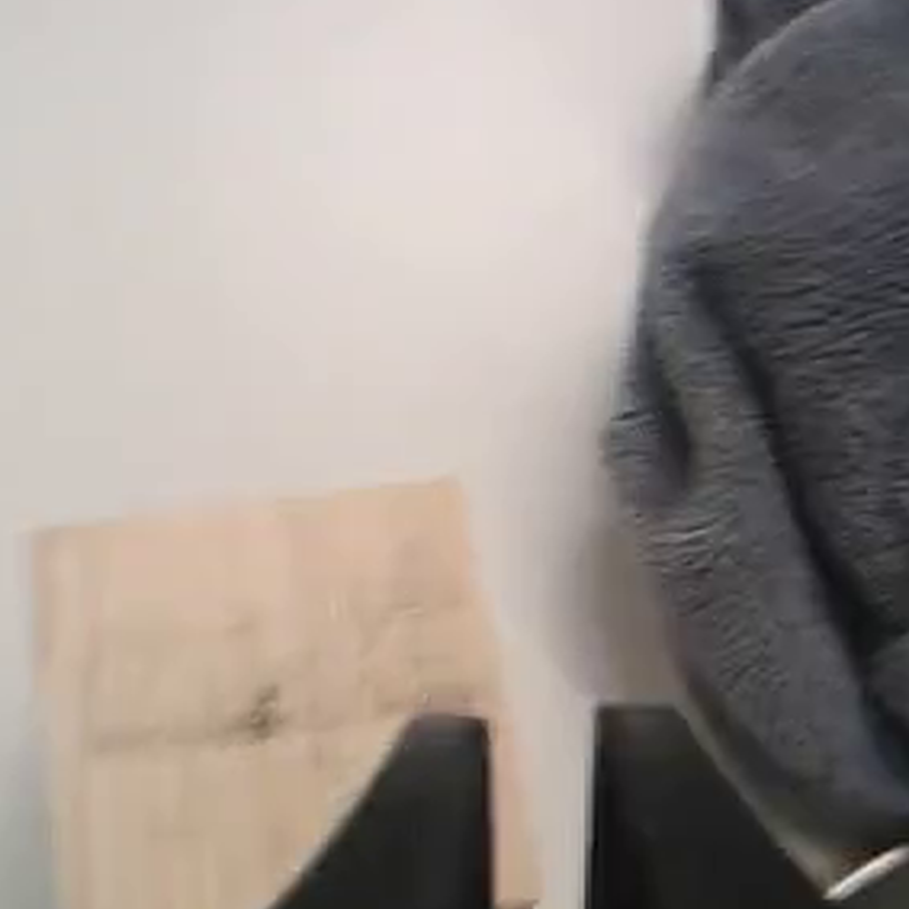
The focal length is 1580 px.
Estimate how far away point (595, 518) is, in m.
0.386
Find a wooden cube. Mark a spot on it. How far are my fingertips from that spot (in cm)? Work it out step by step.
Where the fingertips would meet: at (548, 889), depth ~ 12.0 cm
Wooden cube: at (236, 653), depth ~ 27.9 cm
Forward = object depth - fingertip depth = 27.9 - 12.0 = 15.9 cm
Right of the fingertips ~ -5.3 cm
Down from the fingertips ~ 0.1 cm
Distance = sqrt(forward**2 + right**2 + down**2) = sqrt(15.9**2 + (-5.3)**2 + 0.1**2) = 16.8 cm
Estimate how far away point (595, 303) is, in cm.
40.8
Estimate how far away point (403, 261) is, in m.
0.407
